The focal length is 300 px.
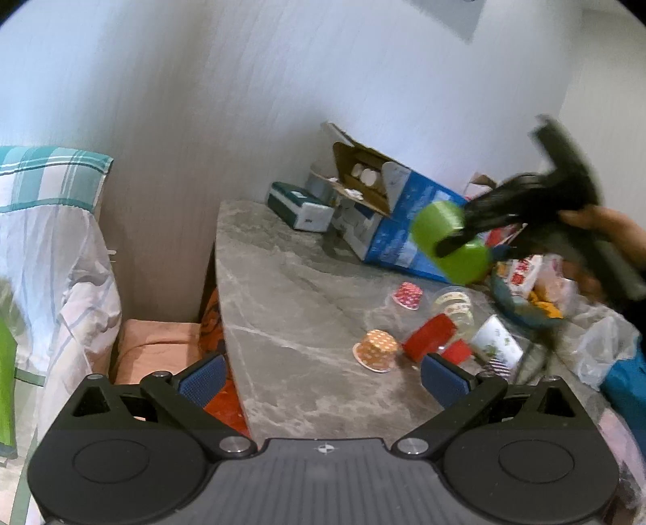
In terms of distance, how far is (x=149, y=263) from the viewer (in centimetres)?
68.1

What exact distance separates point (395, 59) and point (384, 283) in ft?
1.898

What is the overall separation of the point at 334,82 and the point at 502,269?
610mm

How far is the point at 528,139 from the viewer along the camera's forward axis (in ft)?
2.821

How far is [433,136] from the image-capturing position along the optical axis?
2.463 feet

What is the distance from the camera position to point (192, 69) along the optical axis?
470 millimetres

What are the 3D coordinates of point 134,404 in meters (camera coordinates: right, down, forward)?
(-0.061, 0.038, 0.078)

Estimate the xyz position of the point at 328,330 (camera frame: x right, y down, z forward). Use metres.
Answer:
(0.006, 0.052, 0.356)

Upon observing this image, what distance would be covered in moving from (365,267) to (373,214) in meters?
0.105

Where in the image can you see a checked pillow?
(49, 178)

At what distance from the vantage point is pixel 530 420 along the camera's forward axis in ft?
0.194

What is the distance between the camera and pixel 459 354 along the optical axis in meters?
0.312

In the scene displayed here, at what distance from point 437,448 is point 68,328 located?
57.1cm

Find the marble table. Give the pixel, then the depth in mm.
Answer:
[291,291], 403 mm

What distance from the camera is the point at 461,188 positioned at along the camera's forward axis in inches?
35.10

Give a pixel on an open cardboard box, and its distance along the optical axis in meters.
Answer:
(363, 178), 0.641 meters

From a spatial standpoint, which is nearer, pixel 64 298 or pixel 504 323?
pixel 64 298

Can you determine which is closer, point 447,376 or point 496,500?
point 496,500

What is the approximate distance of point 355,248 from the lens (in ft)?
2.042

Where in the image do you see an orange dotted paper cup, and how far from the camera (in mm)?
(378, 349), 314 mm

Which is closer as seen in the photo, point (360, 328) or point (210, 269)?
point (360, 328)
